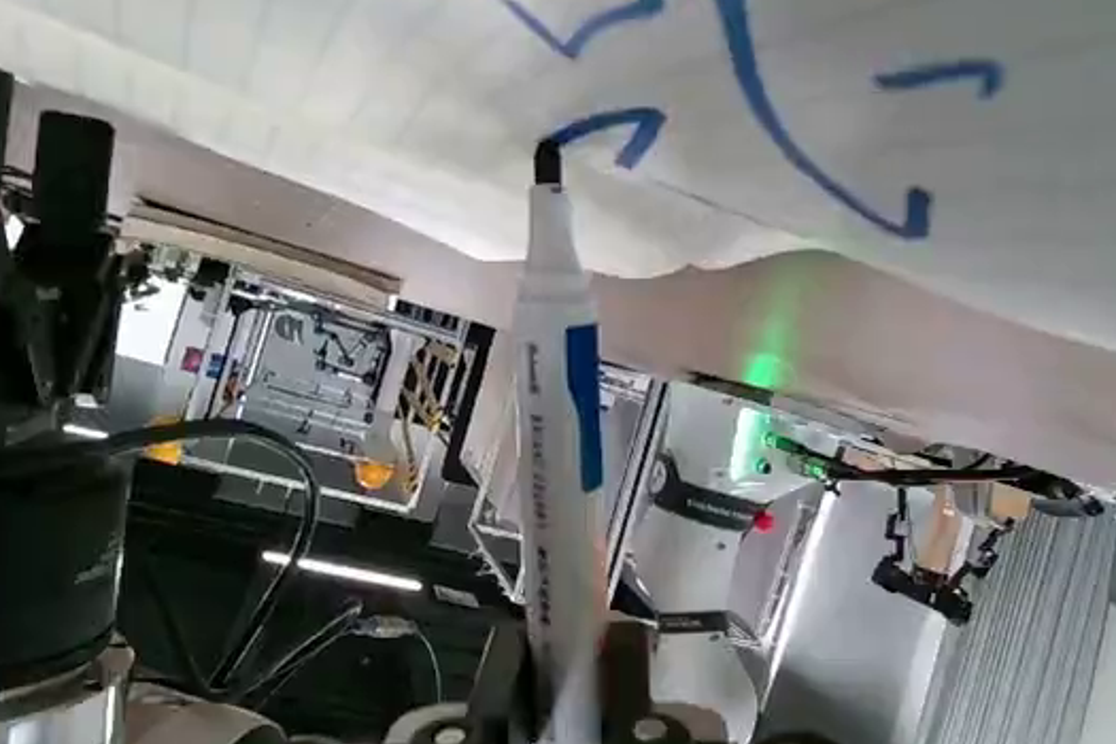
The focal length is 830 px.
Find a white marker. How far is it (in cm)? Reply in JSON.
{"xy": [555, 311], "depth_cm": 12.2}
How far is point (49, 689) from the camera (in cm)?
23.2
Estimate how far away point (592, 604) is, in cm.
13.4
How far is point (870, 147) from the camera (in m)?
0.088
